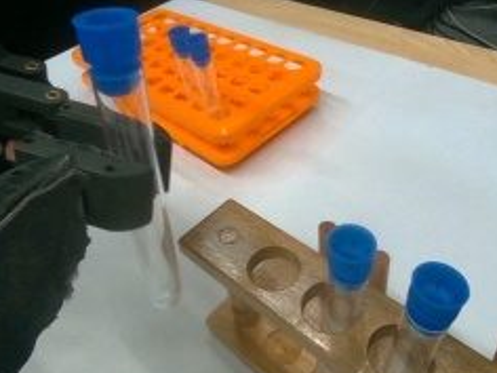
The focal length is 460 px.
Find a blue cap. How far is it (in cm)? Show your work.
Position in the image: (441, 287)
Endpoints: (419, 328), (450, 266)
Apparent size = √((450 − 419)² + (328 − 266)²) = 69 px
Real size ≈ 2.1 cm
Distance from the camera = focal length × real size ÷ apparent size = 460 × 2.1 ÷ 69 = 14.0 cm
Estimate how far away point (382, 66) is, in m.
0.468
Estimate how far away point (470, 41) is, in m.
1.712
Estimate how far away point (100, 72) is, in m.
0.116
